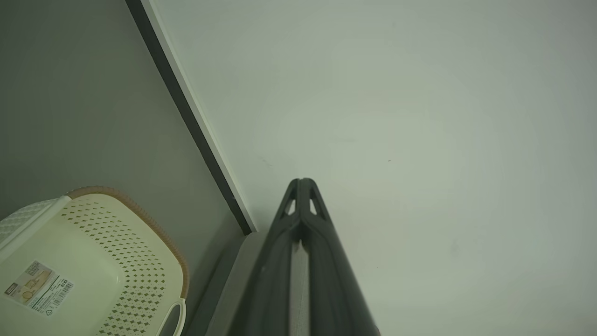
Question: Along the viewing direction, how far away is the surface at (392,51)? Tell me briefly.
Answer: Estimated at 50.9 cm.

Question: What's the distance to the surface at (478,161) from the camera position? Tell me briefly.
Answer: About 57.7 cm.

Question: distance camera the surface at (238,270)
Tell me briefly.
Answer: About 68.0 cm from the camera.

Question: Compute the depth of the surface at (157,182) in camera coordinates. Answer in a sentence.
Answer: Its depth is about 58.4 cm.

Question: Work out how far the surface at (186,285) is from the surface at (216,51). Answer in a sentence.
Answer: They're about 53.3 cm apart.

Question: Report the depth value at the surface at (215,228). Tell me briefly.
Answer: 77.9 cm or so.

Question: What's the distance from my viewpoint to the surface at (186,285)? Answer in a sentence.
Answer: It's about 43.8 cm away.

